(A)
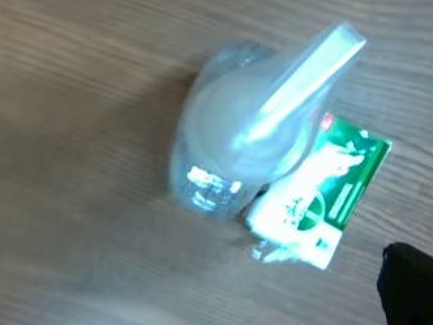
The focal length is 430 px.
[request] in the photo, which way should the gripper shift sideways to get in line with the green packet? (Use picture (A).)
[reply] right
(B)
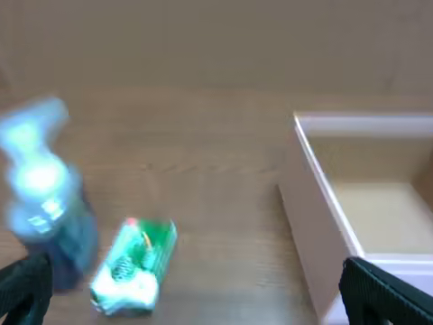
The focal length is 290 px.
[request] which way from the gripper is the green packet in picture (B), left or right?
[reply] left
